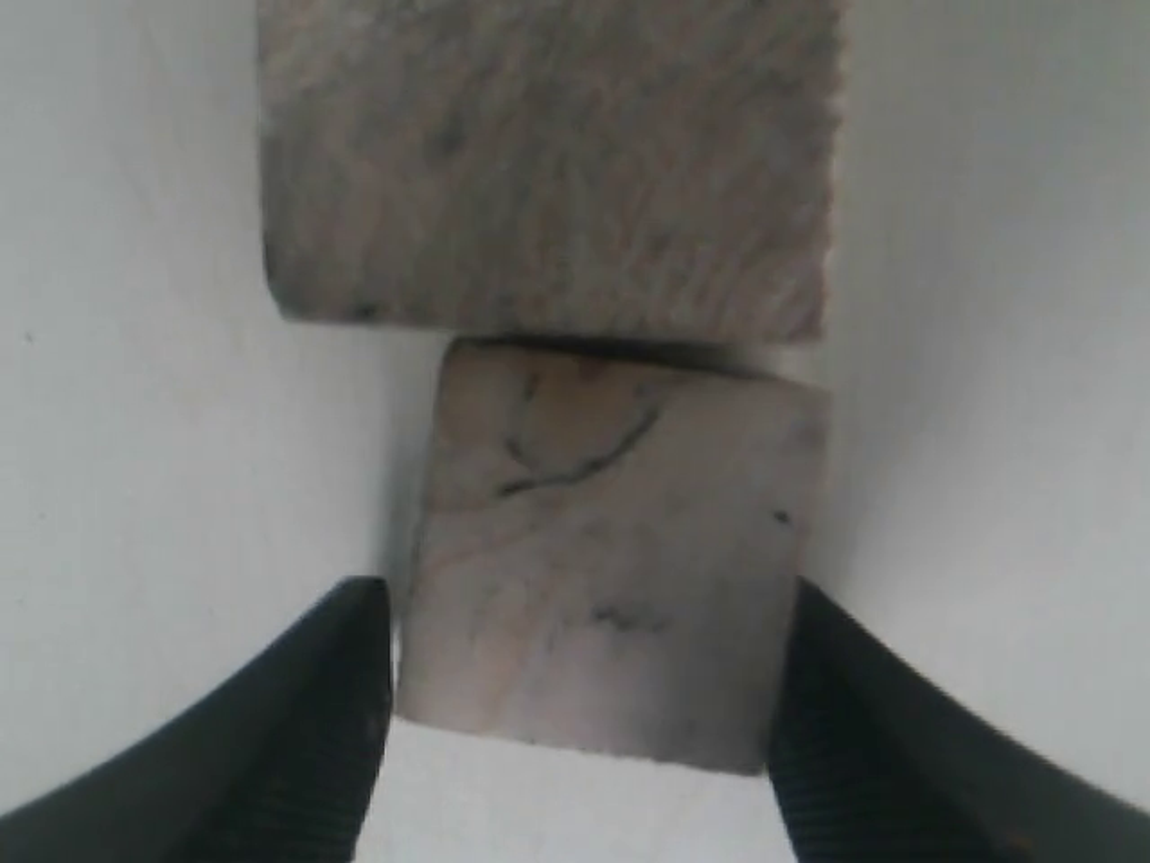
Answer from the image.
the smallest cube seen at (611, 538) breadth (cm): 3.6
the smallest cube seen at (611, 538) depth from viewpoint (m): 0.083
